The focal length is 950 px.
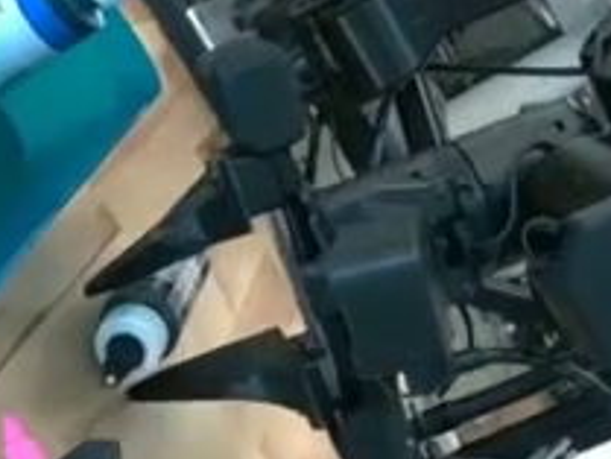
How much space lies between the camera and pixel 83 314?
0.39 meters

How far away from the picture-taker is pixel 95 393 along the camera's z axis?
36.5 cm

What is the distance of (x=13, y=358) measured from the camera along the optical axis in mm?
322

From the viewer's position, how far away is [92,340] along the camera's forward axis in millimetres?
381

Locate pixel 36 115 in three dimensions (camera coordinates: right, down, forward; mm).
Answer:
(-117, -49, 403)

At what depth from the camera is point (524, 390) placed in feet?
2.64

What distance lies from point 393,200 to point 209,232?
0.07 m

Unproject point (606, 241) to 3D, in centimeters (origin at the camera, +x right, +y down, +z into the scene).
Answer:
(9.2, 0.4, 30.8)

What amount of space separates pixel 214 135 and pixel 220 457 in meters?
0.33

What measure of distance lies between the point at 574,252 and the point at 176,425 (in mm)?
199

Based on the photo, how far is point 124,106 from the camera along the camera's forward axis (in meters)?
0.40

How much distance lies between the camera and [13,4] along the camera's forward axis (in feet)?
1.08

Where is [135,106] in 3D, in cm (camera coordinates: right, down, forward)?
(-7.3, -5.1, 40.1)

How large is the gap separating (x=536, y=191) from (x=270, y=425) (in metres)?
0.24

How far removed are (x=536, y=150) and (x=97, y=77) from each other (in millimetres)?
181

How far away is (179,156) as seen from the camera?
62.9 centimetres

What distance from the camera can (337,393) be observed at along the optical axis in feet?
1.16
